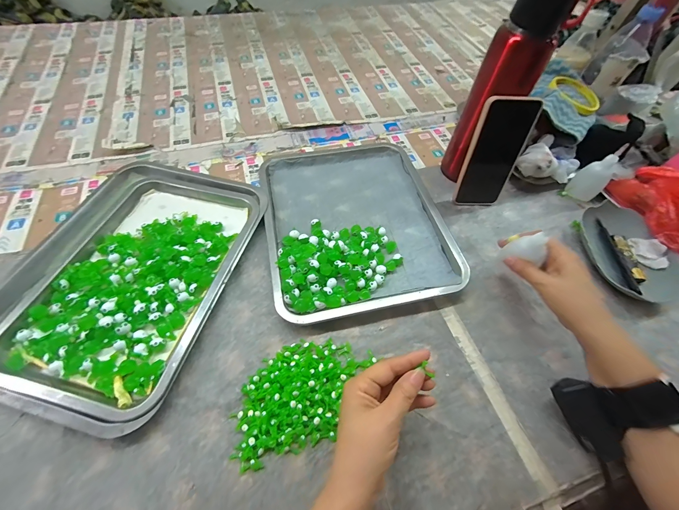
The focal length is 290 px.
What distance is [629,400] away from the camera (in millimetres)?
270

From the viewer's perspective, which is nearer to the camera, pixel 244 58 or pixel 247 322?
pixel 247 322

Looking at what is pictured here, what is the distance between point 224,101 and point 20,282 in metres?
0.468

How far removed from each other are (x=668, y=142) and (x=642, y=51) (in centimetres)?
16.8

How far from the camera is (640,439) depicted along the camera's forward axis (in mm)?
276

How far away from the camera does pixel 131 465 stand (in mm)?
276

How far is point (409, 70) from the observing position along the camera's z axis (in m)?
0.719

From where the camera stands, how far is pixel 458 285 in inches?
14.63

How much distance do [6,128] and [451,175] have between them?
0.816m

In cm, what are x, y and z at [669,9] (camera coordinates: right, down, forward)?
(54.7, -40.7, 47.3)

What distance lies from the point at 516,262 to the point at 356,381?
241 millimetres

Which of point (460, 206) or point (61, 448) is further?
point (460, 206)

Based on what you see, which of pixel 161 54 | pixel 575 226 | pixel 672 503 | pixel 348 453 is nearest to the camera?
pixel 348 453

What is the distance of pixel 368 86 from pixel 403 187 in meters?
0.333

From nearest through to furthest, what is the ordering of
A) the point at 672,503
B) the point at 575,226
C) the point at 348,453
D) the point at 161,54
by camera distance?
the point at 348,453 < the point at 672,503 < the point at 575,226 < the point at 161,54

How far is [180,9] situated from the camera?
1.452m

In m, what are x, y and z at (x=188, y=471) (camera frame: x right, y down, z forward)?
(-0.145, 0.207, 0.273)

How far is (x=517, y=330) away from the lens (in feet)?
1.205

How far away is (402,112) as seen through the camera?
62.2cm

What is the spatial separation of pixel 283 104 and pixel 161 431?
0.605 m

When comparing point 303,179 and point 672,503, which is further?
point 303,179

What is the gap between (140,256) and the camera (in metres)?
0.385

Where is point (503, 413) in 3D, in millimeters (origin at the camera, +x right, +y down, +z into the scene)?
(180, 174, 313)
